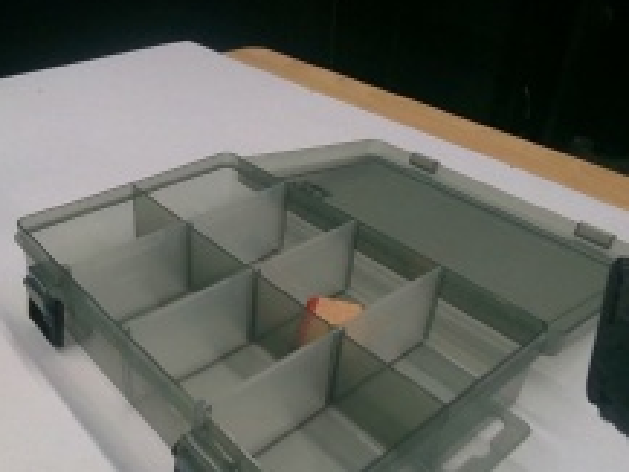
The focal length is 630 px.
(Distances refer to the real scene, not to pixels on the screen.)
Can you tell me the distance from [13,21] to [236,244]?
23.87 inches

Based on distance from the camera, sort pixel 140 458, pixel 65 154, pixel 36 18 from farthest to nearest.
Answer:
1. pixel 36 18
2. pixel 65 154
3. pixel 140 458

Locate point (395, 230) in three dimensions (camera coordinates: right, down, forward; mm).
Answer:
(43, -3, 356)

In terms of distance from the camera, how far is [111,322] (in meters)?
0.23

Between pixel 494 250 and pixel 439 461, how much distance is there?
0.18m

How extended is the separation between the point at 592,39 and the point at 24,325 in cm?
147.2

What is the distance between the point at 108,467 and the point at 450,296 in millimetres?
154

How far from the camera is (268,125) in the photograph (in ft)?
1.63

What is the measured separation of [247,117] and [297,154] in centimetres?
12.4

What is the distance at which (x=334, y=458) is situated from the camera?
0.772 ft

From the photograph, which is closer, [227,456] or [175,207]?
[227,456]

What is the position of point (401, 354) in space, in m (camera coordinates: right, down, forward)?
(0.037, 0.052, 0.283)

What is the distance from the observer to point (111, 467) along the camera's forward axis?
22.0cm

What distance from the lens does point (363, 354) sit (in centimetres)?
22.7

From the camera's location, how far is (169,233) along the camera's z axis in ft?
0.93

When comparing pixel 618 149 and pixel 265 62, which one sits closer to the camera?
pixel 265 62

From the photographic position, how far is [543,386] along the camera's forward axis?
0.923 ft

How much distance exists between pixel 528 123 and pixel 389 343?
139.9 cm

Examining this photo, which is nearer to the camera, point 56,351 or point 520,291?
point 56,351

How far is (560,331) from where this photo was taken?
0.26 meters

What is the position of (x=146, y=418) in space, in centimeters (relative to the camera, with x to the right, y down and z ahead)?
(-6.4, 7.0, 23.4)

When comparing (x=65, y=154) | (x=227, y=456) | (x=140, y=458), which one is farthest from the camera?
(x=65, y=154)

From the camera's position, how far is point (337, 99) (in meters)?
0.55
